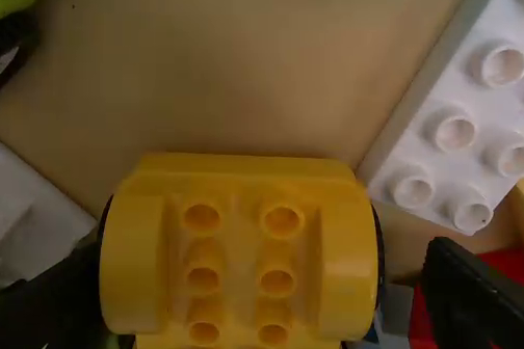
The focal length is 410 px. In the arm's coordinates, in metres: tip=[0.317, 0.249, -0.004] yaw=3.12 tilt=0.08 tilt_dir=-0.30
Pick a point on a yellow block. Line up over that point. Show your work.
Yellow block: pixel (239, 206)
Spot straight below the gripper: (268, 263)
Gap right in the image ≈ -0.004 m
Gap up in the image ≈ 0.021 m
Image right, in the arm's axes = (cos(yaw), sin(yaw)) = (cos(3.12), sin(3.12)) = (-1.000, 0.022)
Image up, in the arm's axes = (-sin(yaw), cos(yaw)) = (-0.022, -1.000)
Move = gap right × image right + gap up × image up = -0.004 × (-1.000, 0.022) + 0.021 × (-0.022, -1.000) = (0.004, -0.021) m
Target = tip + move = (0.317, 0.249) + (0.004, -0.021) = (0.321, 0.228) m
Distance to move = √(0.004² + (-0.021)²) = 0.021 m
Lined up already (within 0.02 m)? 0.021 ≥ 0.02, so no
